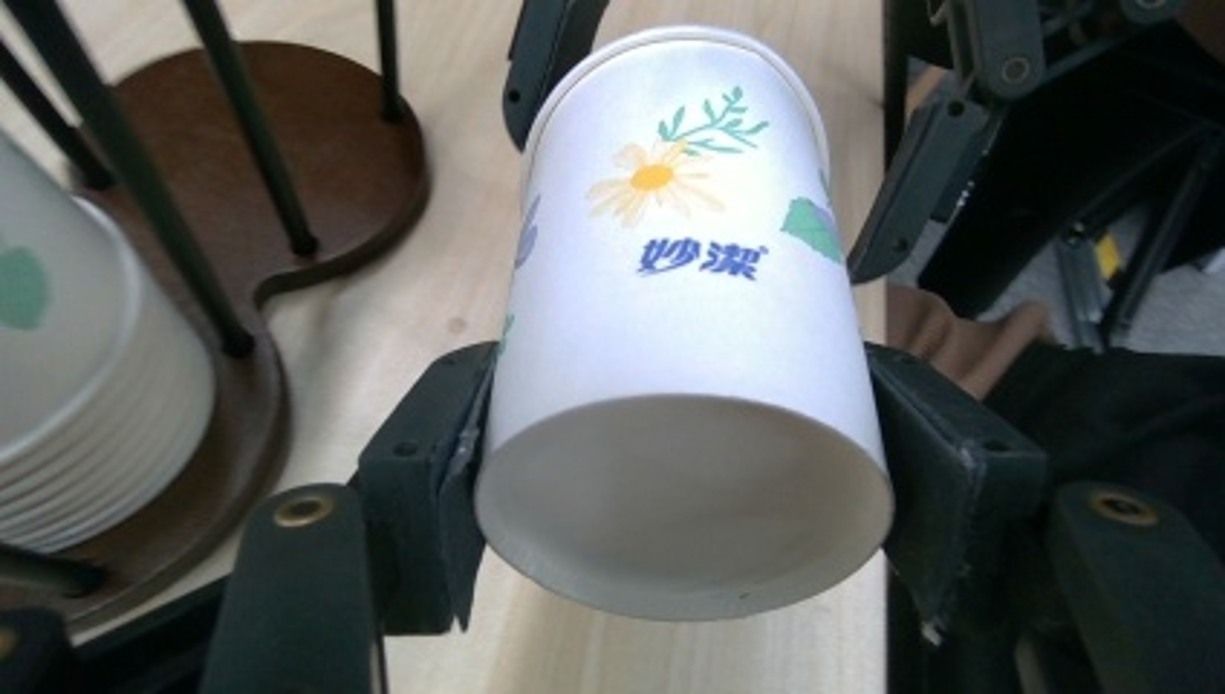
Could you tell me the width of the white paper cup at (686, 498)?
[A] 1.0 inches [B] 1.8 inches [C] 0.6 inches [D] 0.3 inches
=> B
